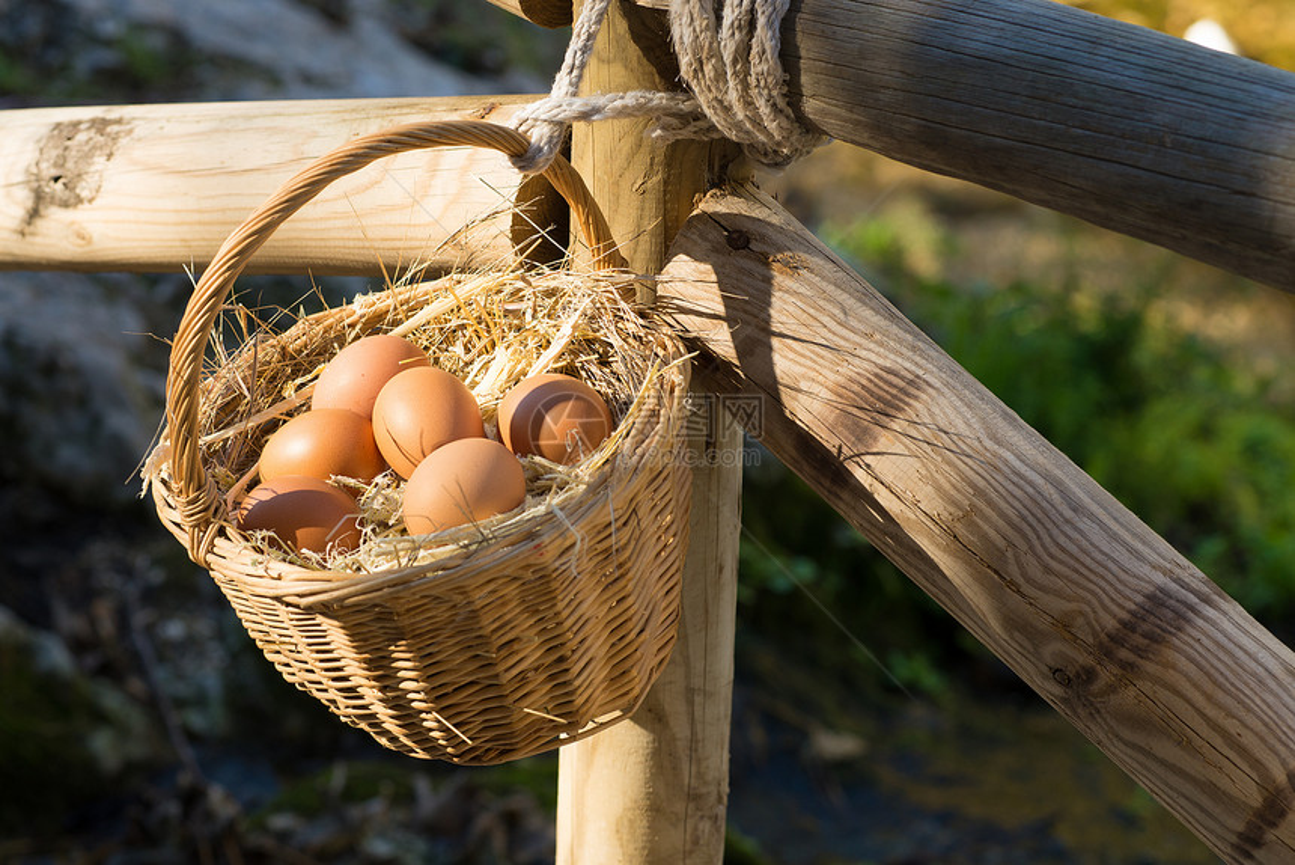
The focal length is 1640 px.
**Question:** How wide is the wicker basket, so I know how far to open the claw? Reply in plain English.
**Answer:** Edge to edge, the wicker basket spans 249 mm.

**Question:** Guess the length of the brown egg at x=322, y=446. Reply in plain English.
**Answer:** The span of the brown egg at x=322, y=446 along its longest direction is 55 mm.

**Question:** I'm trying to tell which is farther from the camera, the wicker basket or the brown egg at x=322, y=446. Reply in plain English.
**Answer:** Of the wicker basket and the brown egg at x=322, y=446, the one farther from the camera is the brown egg.

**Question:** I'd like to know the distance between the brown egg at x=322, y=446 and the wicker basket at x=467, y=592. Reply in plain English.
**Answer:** In the real scene, the brown egg at x=322, y=446 and the wicker basket at x=467, y=592 are separated by 168 mm, point to point.

